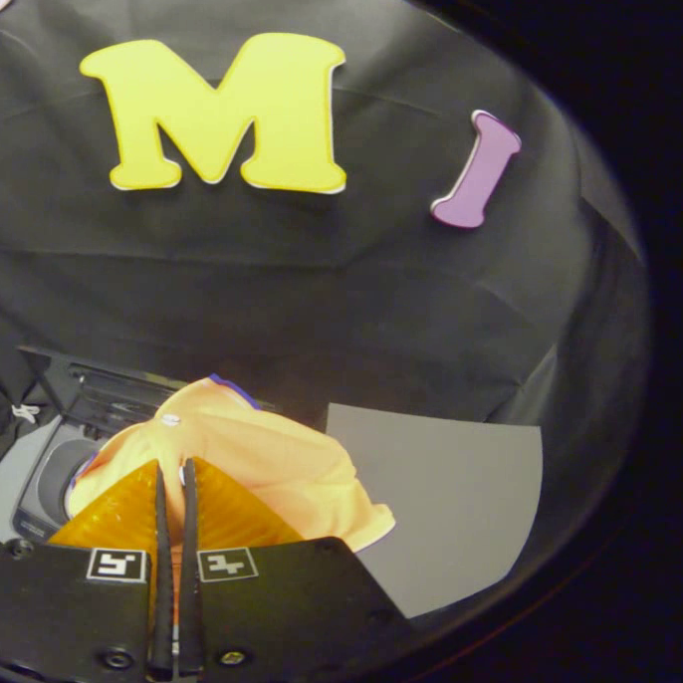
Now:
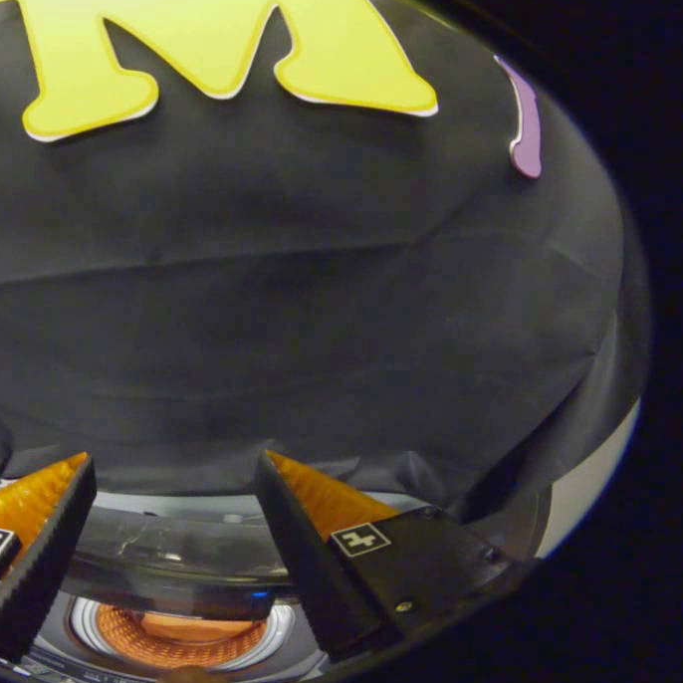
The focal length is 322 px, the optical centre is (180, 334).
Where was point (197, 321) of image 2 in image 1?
[188, 294]
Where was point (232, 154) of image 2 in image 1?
[217, 209]
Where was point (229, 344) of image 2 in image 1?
[206, 311]
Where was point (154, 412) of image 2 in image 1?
[153, 350]
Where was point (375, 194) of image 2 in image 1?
[303, 236]
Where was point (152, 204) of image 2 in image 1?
[172, 228]
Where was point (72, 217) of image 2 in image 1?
[127, 227]
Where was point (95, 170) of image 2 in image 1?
[144, 206]
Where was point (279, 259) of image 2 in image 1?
[239, 266]
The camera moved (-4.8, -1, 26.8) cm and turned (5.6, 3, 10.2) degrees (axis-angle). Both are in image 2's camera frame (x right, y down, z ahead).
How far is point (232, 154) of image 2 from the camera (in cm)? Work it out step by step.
In image 1: (217, 209)
Lens distortion: too large to triangulate
Depth ≈ 23.4 cm
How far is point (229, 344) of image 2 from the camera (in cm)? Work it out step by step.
In image 1: (206, 311)
Lens distortion: small
Without the rotation = (206, 311) rotated by (-5.6, -3, -10.2) degrees = (187, 340)
Disparity in x = 187 - 229 = -42 px
Pixels from centre = 187 - 180 = 7 px
Depth = (focal length × move right - pixels from centre × move ahead) / disparity = (322 × (-4.8) - 7 × 26.8) / (-42) = (-1545.6 - 187.6) / (-42) = -1733.2 / (-42) = 41.3 cm
